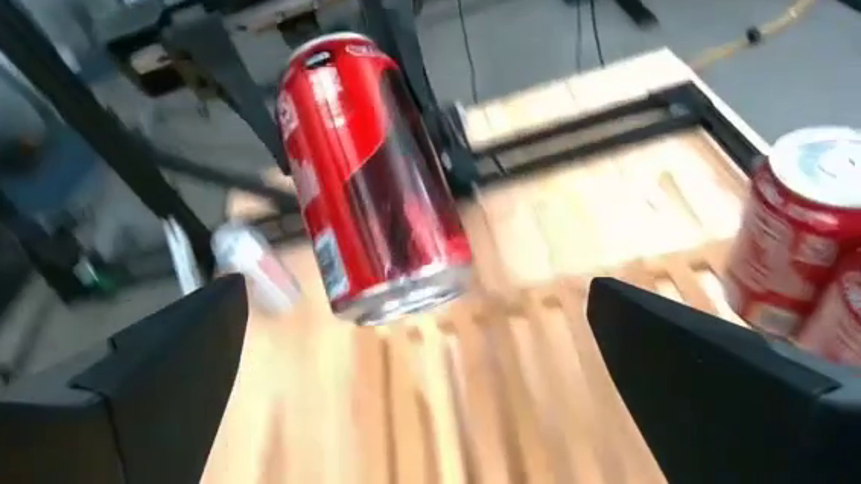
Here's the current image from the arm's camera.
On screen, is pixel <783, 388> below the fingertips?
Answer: yes
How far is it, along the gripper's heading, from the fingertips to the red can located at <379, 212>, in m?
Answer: 0.082 m
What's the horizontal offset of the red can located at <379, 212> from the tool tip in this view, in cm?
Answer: 1.2 cm to the left
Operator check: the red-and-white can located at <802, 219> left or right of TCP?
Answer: right
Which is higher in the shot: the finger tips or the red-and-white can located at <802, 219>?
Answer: the red-and-white can located at <802, 219>
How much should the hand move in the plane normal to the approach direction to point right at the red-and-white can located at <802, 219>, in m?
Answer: 0.193 m to the right and 0.032 m down
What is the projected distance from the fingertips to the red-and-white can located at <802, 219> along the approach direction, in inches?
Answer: 4.9 in
